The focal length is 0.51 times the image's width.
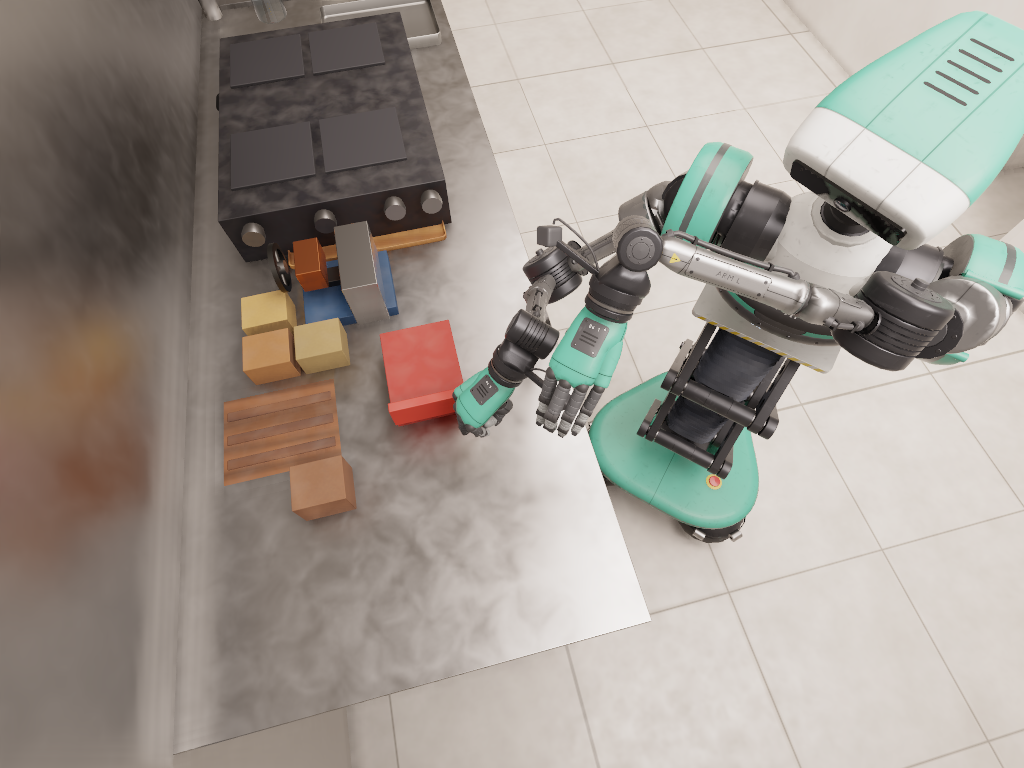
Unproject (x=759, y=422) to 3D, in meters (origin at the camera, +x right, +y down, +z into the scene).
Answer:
(0.539, 0.084, 1.168)

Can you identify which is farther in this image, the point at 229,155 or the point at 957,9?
the point at 957,9

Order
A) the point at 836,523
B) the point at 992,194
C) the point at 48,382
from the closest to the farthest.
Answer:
the point at 48,382 < the point at 836,523 < the point at 992,194

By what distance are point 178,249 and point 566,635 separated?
1.12 m

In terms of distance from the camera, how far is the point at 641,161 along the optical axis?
2.66m

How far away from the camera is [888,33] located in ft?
8.76

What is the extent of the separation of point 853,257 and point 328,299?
959 mm

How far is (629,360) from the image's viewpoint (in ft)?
6.99

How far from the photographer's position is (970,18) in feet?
2.16

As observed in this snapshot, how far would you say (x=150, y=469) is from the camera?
89.4 centimetres

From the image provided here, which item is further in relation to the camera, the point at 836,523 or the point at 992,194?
the point at 992,194

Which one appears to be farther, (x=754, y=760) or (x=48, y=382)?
(x=754, y=760)

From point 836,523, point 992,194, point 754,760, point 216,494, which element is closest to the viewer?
point 216,494

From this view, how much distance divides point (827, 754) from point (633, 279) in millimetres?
1678

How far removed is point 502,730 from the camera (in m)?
1.56

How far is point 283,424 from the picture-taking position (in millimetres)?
1032

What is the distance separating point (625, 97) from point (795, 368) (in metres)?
2.33

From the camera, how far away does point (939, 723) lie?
5.102ft

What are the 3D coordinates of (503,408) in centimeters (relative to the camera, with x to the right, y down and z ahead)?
(-1.3, 3.9, 84.4)

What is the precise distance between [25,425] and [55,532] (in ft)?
0.45

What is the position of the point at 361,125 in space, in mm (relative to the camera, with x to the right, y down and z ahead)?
(-346, -594, 1232)

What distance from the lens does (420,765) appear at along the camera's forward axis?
4.997ft

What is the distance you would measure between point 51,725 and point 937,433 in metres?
2.50
